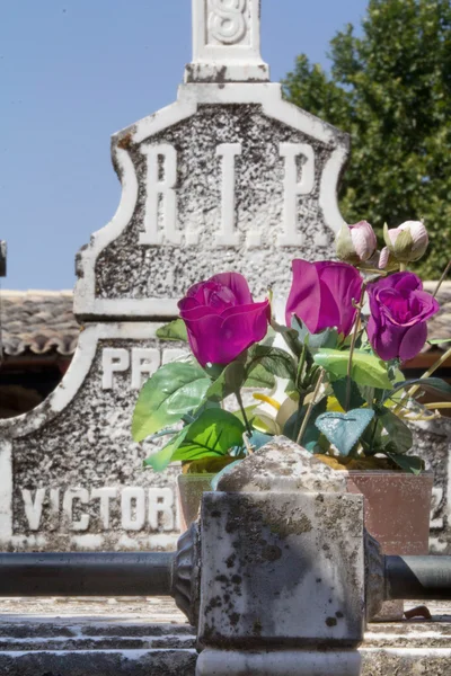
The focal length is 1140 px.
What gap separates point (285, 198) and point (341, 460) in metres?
1.84

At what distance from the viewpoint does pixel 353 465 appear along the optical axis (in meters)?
2.04

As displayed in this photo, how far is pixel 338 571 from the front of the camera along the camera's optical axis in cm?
136

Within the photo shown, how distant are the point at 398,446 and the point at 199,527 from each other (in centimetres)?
75

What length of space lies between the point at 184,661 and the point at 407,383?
66 cm

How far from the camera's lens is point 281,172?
3.79 meters

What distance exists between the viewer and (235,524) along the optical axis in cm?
135

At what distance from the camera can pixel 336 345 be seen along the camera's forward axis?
6.79ft

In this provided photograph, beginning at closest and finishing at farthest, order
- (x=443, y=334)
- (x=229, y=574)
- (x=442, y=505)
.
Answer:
(x=229, y=574), (x=442, y=505), (x=443, y=334)

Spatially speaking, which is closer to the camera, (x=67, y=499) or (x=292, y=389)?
(x=292, y=389)

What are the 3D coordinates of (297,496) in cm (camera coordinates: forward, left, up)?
(136, -9, -19)

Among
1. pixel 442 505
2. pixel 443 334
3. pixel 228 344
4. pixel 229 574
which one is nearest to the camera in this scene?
pixel 229 574

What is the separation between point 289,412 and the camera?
223 cm

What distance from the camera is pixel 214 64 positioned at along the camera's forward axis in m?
3.80

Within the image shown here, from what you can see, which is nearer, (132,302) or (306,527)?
(306,527)

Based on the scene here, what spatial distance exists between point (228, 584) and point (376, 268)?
3.03 feet

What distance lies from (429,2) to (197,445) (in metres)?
13.9

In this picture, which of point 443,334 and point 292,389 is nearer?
point 292,389

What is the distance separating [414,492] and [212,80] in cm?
212

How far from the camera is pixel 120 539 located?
3.61 meters

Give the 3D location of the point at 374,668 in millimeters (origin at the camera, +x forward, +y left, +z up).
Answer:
(1664, -218, -483)

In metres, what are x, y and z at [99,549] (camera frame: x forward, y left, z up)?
(3.62, 0.40, -0.67)

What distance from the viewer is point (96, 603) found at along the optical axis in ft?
9.29
